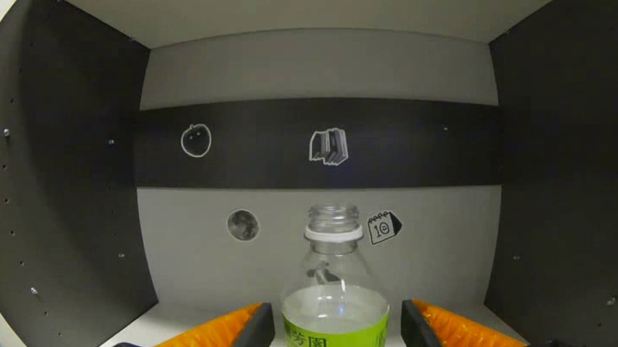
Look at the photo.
Prompt: How much distance lies between point 257,91 and the bottle at pixel 335,343, point to point? Measure in mm. A rough figure will do.
Response: 291 mm

Prompt: Could you check which is nearer to the camera, point 164,36 or the bottle at pixel 335,343?
Response: The bottle at pixel 335,343

Prompt: Depth estimate for point 309,120, please. Measure in mm. A rough figure will do.
Response: 303 mm

Prompt: Tell me how far into the scene point 455,137 sits, measured from the camera. Measure in mm. A rough figure will do.
Response: 295 mm

Prompt: camera to point 133,186 distance pls
Measure in mm. A rough figure will do.
Response: 326 mm

Prompt: Need depth of point 257,91 from the camera. Measure in mm. A rough figure will do.
Response: 305 mm

Prompt: How far into the scene is point 458,103, counting from the camera? Measure in mm. A rough figure will do.
Response: 293 mm

Prompt: what depth is point 438,262 at
Measure in mm. A rough figure will do.
Response: 302 mm

